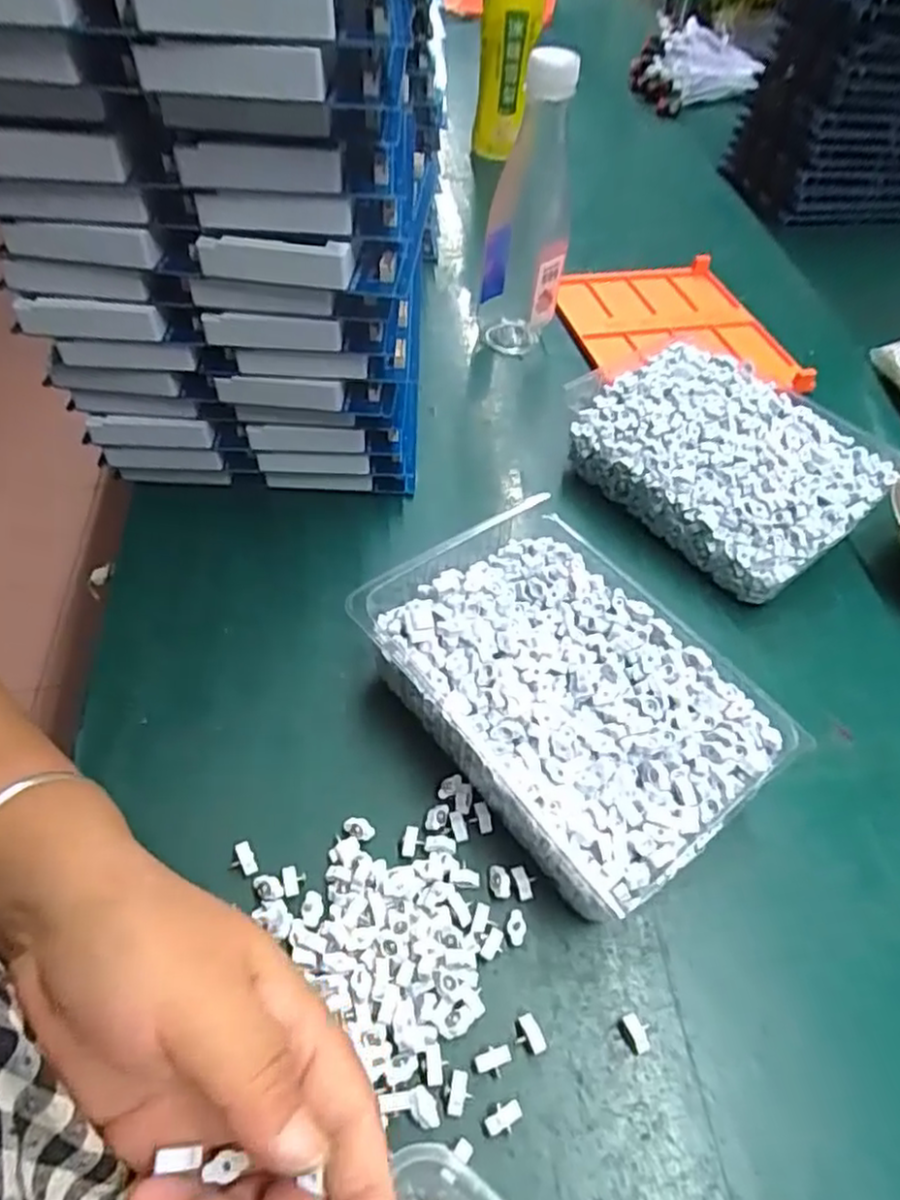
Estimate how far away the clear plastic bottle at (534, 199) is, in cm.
52.2
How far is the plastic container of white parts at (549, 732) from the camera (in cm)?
33.9
